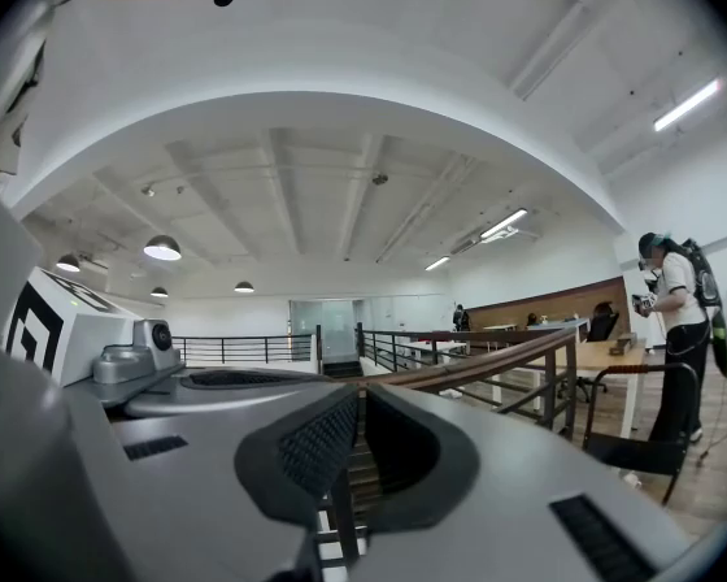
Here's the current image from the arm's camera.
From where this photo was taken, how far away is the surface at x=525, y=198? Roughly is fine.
Its depth is about 127 in.
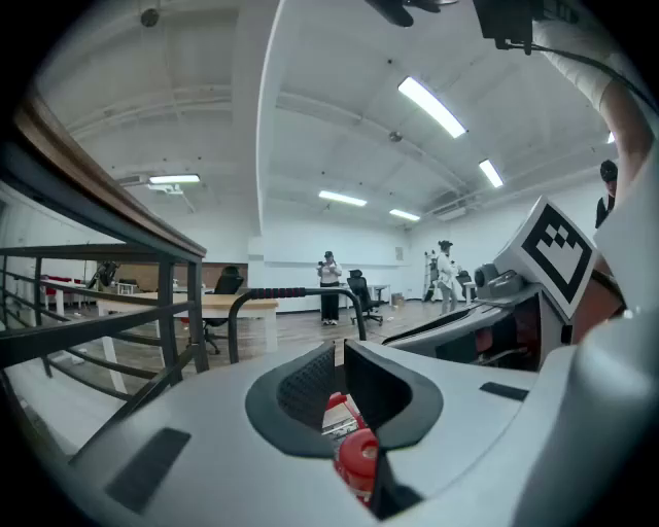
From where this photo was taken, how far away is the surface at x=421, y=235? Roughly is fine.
Its depth is about 231 in.
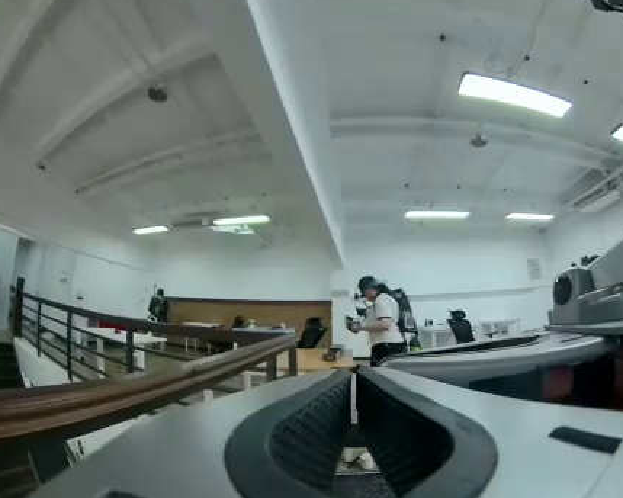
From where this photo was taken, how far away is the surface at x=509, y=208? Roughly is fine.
Its depth is about 147 in.
